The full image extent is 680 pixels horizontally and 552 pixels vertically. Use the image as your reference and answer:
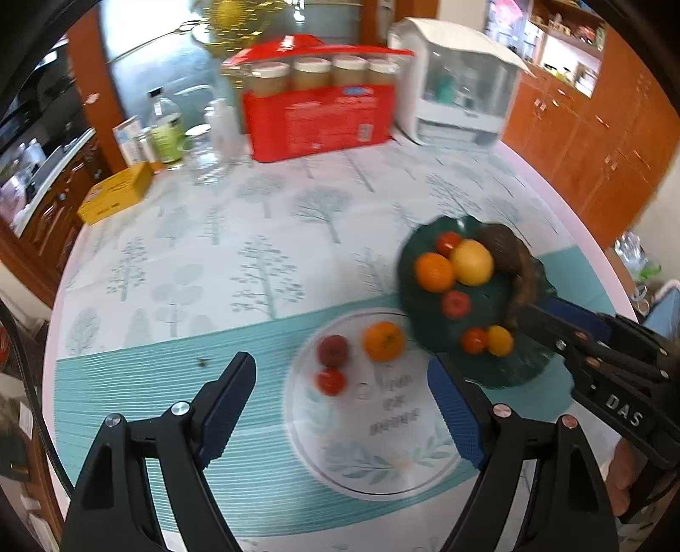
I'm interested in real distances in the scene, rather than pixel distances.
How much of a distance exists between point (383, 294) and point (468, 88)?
19.11 inches

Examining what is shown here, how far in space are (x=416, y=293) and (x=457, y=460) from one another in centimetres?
18.9

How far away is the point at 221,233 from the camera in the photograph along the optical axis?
347 mm

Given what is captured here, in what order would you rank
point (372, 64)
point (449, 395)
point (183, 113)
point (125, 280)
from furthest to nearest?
point (183, 113) > point (372, 64) > point (125, 280) > point (449, 395)

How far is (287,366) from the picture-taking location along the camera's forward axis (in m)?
0.254

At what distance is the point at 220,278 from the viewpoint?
12.09 inches

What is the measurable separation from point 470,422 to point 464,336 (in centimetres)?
20.3

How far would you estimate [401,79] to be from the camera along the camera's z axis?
1.364 feet

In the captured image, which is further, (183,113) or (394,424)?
(183,113)

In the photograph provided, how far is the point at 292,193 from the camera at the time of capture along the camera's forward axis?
39.3 centimetres

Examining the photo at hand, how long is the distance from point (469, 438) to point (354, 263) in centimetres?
26.9

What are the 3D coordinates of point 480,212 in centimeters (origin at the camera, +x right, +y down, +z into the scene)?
(24.4, -13.0, 38.7)

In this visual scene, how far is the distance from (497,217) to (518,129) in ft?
6.412

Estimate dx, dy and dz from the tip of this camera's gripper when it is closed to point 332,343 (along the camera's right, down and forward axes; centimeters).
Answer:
(-0.6, 1.7, 11.0)

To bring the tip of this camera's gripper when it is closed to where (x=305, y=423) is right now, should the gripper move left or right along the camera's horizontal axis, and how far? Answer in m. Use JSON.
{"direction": "left", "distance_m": 0.031}

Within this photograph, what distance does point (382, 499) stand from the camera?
0.600 feet

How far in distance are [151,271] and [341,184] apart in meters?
0.326

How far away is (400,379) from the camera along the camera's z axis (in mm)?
249

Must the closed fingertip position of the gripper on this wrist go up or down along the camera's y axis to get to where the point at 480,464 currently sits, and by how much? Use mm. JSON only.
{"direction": "down", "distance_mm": 18}

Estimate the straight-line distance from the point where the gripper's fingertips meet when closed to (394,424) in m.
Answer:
0.146

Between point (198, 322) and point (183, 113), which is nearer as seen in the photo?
point (198, 322)

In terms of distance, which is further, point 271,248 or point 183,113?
point 183,113

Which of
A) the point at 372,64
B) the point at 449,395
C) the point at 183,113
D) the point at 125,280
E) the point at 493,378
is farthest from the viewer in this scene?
the point at 183,113

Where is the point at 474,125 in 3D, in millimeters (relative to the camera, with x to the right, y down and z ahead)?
(293, -349, 429)

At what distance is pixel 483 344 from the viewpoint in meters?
0.240

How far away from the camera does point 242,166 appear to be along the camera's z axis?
0.441m

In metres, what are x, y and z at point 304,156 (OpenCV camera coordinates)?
(-0.064, -0.252, 0.454)
